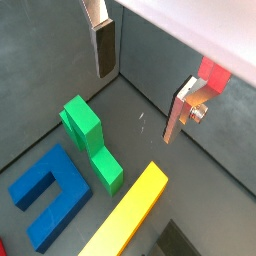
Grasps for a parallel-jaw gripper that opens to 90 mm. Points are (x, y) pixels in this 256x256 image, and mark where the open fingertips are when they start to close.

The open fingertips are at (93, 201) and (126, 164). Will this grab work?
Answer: No

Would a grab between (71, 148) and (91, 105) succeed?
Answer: Yes

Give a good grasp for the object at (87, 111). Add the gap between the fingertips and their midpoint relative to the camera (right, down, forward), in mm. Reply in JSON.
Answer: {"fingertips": [[66, 146], [102, 114]], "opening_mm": 75, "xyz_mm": [-68, 0, 272]}

